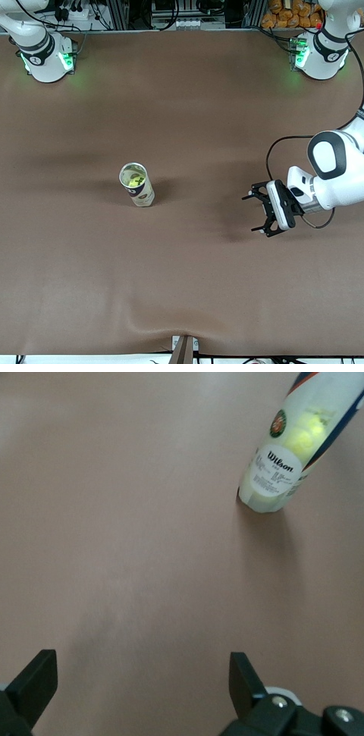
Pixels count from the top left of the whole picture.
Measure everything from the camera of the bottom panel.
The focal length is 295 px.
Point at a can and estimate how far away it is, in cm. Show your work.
Location: (280, 471)
Opposite edges: (280, 409), (328, 448)
Span in pixels = √((328 − 280)² + (448 − 409)²) = 62 px
True span ≈ 7.0 cm
Distance = focal length × true span ÷ span in pixels = 295 × 7.0 ÷ 62 = 33.3 cm
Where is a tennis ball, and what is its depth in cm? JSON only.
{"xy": [304, 433], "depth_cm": 31.6}
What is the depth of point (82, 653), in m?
0.268
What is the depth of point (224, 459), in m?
0.478
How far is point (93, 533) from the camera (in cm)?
34.5
